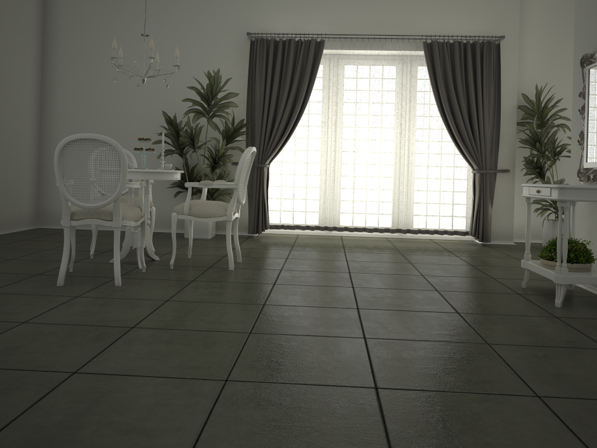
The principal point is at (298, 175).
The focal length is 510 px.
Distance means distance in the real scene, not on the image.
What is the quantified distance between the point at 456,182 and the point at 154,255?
394 centimetres

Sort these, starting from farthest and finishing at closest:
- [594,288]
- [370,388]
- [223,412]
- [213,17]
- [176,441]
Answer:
[213,17] > [594,288] > [370,388] > [223,412] > [176,441]

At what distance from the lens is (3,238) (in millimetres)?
5862

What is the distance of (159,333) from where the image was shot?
8.49 feet

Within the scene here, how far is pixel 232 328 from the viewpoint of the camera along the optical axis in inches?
107

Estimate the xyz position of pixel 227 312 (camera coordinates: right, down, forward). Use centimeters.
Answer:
(-41, 80, 301)

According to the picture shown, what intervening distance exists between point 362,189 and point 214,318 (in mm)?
4135

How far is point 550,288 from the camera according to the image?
13.0 feet

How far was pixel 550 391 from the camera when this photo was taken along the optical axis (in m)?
2.01

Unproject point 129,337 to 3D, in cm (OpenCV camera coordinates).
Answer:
(-83, 79, 252)

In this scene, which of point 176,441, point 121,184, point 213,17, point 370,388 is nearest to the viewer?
point 176,441

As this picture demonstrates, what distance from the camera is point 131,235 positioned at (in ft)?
14.9

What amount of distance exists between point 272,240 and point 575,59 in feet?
12.6

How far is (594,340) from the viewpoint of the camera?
2.67 metres

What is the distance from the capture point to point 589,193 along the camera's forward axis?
3342 millimetres

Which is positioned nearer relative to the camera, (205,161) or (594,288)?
(594,288)

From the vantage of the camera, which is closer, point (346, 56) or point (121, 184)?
point (121, 184)

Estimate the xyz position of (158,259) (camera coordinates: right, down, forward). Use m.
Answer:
(-1.29, 0.77, 4.75)

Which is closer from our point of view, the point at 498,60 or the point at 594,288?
the point at 594,288

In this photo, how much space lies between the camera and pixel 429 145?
6696 millimetres

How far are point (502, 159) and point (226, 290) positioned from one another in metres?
4.56

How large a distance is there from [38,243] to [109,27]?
3.12 metres

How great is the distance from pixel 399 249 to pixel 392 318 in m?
2.94
